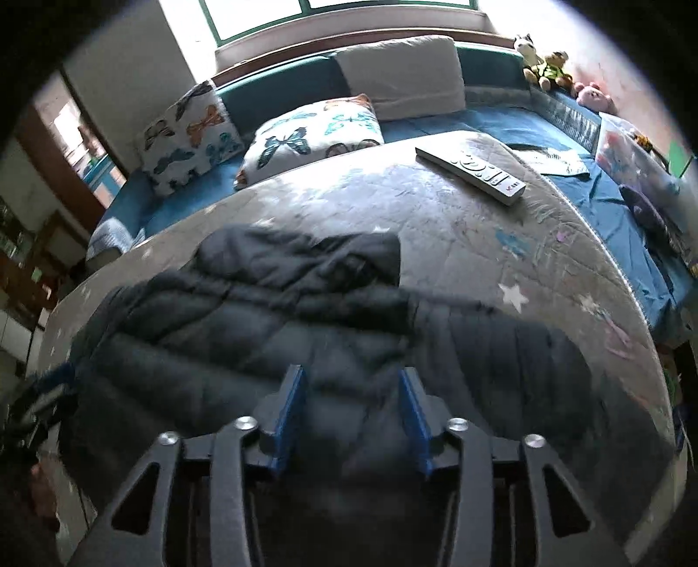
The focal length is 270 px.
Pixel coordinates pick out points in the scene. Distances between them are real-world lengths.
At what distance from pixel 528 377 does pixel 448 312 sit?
6.0 centimetres

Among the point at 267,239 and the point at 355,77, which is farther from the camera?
the point at 355,77

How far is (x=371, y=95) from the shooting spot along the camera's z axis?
1.04 meters

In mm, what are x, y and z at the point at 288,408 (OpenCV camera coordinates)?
(-21, 38, 87)

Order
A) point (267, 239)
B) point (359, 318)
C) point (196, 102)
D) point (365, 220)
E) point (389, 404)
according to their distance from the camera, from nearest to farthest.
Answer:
point (389, 404), point (359, 318), point (267, 239), point (365, 220), point (196, 102)

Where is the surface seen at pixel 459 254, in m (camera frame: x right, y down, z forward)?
(0.096, -0.040, 0.213)

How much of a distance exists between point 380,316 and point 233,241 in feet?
0.43

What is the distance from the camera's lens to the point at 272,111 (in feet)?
3.71

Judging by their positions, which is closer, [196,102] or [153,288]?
[153,288]

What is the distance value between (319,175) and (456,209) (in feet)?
0.60

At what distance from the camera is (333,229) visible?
25.7 centimetres

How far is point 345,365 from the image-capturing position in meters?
0.14

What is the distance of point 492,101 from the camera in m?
1.06

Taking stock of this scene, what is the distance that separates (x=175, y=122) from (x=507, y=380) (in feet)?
5.59

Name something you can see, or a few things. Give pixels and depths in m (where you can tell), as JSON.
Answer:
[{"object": "clear bag", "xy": [627, 153]}, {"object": "white remote", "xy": [471, 168], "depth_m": 0.255}, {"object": "grey cushion", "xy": [401, 74], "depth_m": 0.958}]

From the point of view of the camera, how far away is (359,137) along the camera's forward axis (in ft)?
2.69

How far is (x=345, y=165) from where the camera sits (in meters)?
0.32

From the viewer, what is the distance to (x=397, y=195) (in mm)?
267
